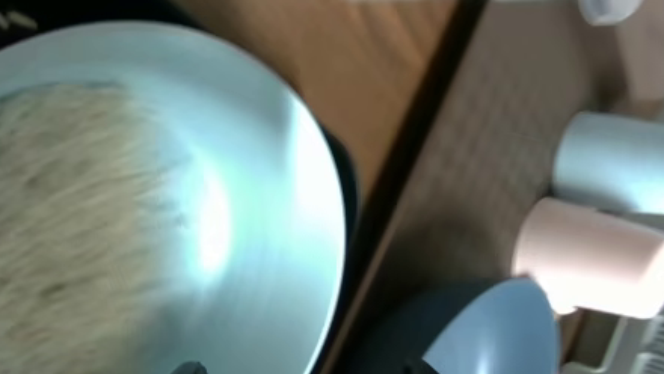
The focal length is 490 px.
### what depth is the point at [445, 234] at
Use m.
0.283 meters.

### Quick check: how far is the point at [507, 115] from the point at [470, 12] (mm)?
75 millimeters.

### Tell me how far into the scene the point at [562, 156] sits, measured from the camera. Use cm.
37.3 centimeters.

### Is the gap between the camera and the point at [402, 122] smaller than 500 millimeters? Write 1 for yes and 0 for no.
1

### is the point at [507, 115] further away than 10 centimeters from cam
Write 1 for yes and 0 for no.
1

